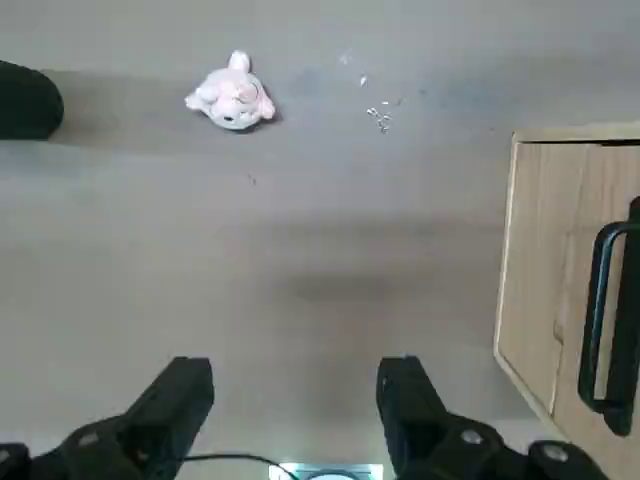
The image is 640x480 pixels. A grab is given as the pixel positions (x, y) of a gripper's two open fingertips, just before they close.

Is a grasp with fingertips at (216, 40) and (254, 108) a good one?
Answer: No

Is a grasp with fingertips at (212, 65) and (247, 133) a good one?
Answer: Yes

